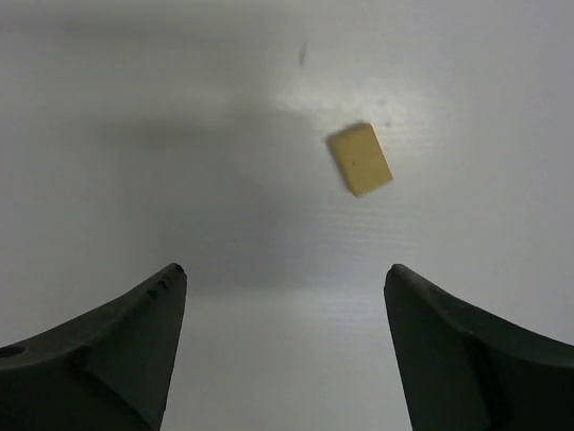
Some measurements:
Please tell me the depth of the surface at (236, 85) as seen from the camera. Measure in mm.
207
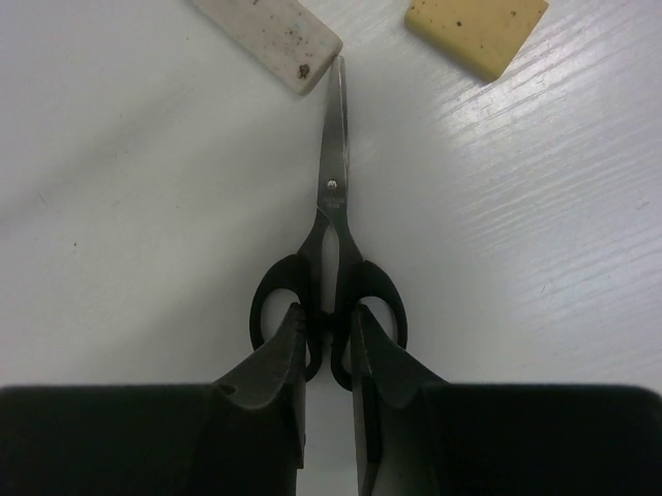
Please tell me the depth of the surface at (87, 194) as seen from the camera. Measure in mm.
153
